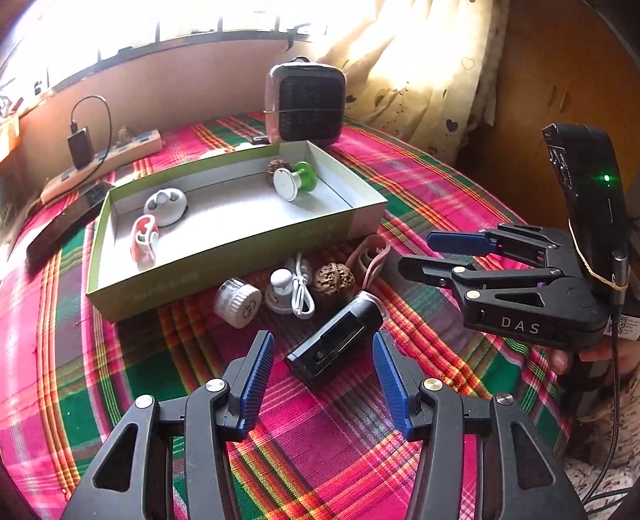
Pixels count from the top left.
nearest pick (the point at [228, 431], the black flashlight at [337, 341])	the point at [228, 431]
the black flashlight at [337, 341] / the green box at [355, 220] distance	10.4 centimetres
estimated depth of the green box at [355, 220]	19.9 centimetres
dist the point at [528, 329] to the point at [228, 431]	12.7 centimetres
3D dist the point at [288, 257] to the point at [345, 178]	10.9 centimetres
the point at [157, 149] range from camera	33.2 centimetres
